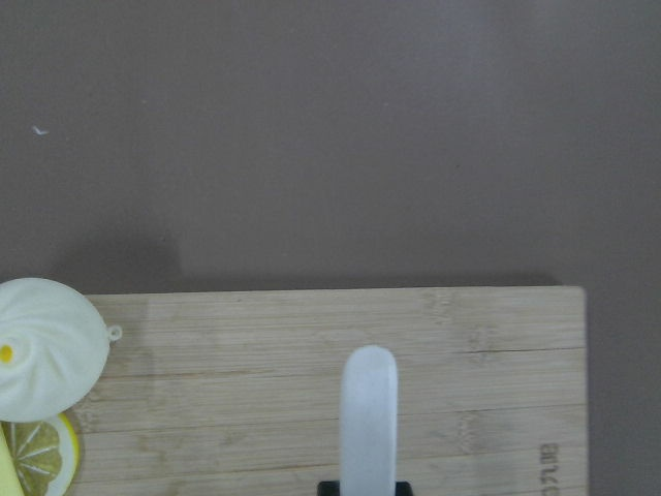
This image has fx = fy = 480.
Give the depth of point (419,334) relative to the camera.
25.1 cm
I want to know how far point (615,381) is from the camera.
28.3 cm
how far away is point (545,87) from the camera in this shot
28.7 cm
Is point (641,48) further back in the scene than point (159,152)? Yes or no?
yes
